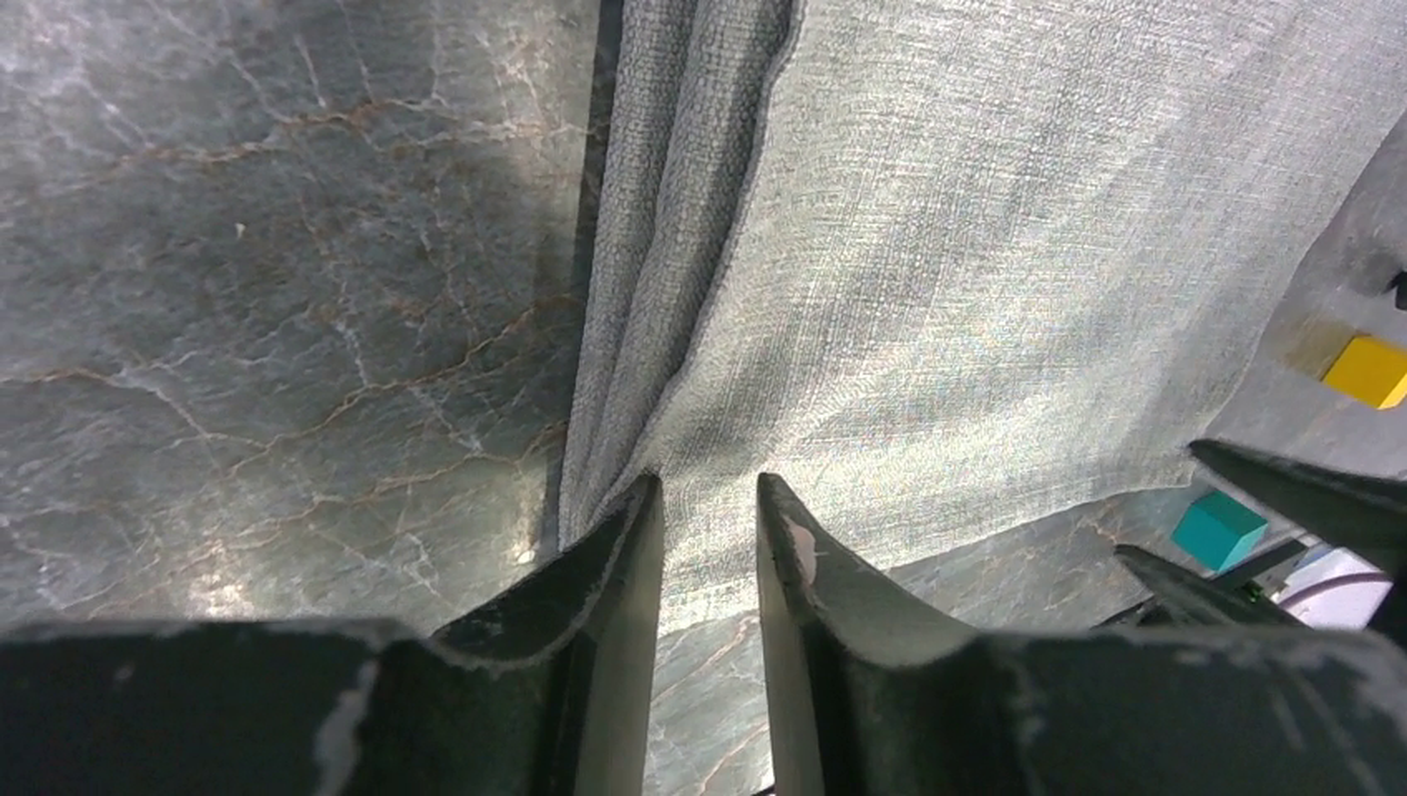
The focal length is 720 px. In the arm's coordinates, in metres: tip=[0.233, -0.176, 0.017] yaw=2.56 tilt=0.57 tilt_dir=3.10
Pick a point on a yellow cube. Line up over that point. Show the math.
Yellow cube: pixel (1364, 373)
Spot straight below the gripper: (690, 471)
Offset right in the picture ≈ 0.350 m
Offset up in the picture ≈ -0.079 m (as if seen from straight overhead; perspective puts the point's pixel above the landing spot)
Picture right, in the arm's axes = (cos(yaw), sin(yaw)) = (cos(2.56), sin(2.56)) = (-0.836, 0.549)
Picture up, in the arm's axes = (-sin(yaw), cos(yaw)) = (-0.549, -0.836)
Move = offset right × picture right + offset up × picture up = 0.350 × (-0.836, 0.549) + (-0.079) × (-0.549, -0.836) = (-0.249, 0.258) m
Goal = tip + move = (0.233, -0.176) + (-0.249, 0.258) = (-0.016, 0.082) m
Distance to move = √((-0.249)² + 0.258²) = 0.359 m
Lined up before moving (within 0.02 m)? 0.359 ≥ 0.02, so no
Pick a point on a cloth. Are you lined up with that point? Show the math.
Cloth: pixel (1032, 198)
Spot straight below the gripper: (690, 471)
Offset right in the picture ≈ 0.088 m
Offset up in the picture ≈ 0.046 m
Picture right, in the arm's axes = (cos(yaw), sin(yaw)) = (cos(2.56), sin(2.56)) = (-0.836, 0.549)
Picture up, in the arm's axes = (-sin(yaw), cos(yaw)) = (-0.549, -0.836)
Move = offset right × picture right + offset up × picture up = 0.088 × (-0.836, 0.549) + 0.046 × (-0.549, -0.836) = (-0.099, 0.010) m
Goal = tip + move = (0.233, -0.176) + (-0.099, 0.010) = (0.134, -0.166) m
Distance to move = √((-0.099)² + 0.010²) = 0.100 m
Lined up (within 0.02 m)? 0.100 ≥ 0.02, so no
